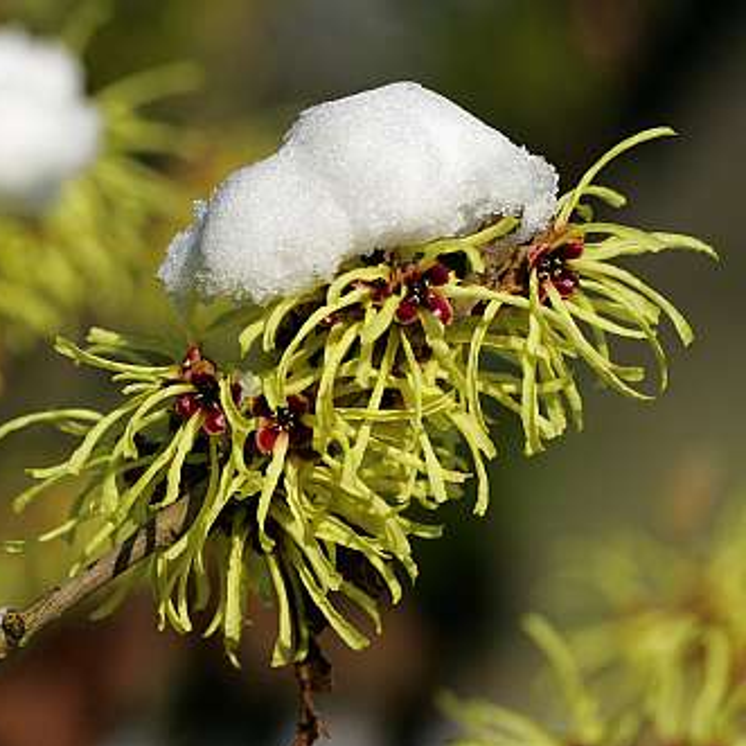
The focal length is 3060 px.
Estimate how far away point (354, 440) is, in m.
0.301
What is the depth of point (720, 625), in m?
0.419
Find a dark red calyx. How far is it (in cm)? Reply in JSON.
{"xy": [201, 393], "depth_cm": 30.6}
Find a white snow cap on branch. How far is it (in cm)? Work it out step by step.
Location: (354, 194)
Opposite edges: (170, 253), (517, 145)
Span in pixels = sqrt((517 - 170)^2 + (253 - 145)^2) = 363 px
Real span: about 3.6 cm
Depth = focal length * real span / span in pixels = 3060 * 3.6 / 363 = 30.3 cm
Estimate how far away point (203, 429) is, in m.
0.304
